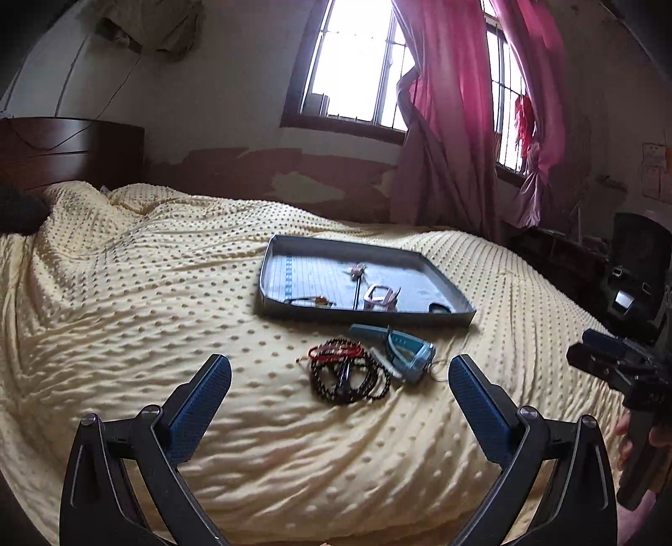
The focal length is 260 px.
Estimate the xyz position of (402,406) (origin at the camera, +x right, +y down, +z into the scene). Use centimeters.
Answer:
(6.5, 12.4, 23.4)

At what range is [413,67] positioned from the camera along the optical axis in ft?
3.330

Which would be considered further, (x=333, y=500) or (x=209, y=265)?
(x=209, y=265)

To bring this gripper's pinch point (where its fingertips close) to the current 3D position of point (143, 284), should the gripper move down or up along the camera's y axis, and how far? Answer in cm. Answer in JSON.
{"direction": "up", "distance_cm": 3.3}

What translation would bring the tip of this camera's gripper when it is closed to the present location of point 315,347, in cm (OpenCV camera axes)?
(-2.3, 3.5, 14.1)

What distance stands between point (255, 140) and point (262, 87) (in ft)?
1.002

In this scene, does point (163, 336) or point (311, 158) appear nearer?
point (163, 336)

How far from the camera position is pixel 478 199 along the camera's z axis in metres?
1.132

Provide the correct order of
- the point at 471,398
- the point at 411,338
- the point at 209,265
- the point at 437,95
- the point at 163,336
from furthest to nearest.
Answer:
the point at 437,95 > the point at 209,265 > the point at 411,338 > the point at 163,336 > the point at 471,398

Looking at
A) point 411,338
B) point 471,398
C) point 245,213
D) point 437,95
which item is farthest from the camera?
point 437,95

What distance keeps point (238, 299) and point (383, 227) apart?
0.912 meters

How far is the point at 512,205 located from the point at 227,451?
1.678m

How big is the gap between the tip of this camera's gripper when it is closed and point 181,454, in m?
0.090

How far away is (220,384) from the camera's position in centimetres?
9.7

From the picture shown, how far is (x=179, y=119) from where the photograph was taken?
1.032 m

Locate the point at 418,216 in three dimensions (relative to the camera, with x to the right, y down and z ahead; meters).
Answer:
(0.410, -0.338, 1.226)

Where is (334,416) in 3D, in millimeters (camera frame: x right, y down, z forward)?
(-3, 121, 213)

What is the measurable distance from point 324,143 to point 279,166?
25.1cm

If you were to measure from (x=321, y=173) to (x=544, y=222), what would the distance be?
131.9 cm

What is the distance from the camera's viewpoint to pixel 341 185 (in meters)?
1.236

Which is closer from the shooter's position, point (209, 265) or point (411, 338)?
point (411, 338)

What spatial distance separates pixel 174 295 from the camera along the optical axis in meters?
0.288

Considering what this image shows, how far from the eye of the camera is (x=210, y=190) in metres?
1.212

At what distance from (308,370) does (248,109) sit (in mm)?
1354

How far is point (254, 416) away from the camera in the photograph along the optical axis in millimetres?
183

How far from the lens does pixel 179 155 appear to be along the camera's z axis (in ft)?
3.663

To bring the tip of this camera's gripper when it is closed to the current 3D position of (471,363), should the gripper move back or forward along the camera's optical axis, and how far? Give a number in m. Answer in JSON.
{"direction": "back", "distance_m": 0.035}
